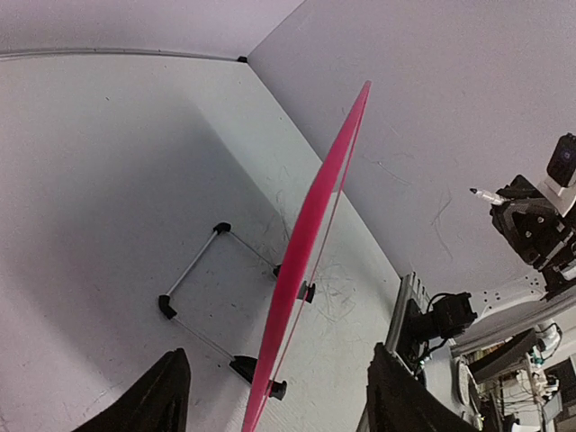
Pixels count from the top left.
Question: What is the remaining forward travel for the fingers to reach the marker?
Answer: 15.3 centimetres.

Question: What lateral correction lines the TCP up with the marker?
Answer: Right by 19.1 centimetres.

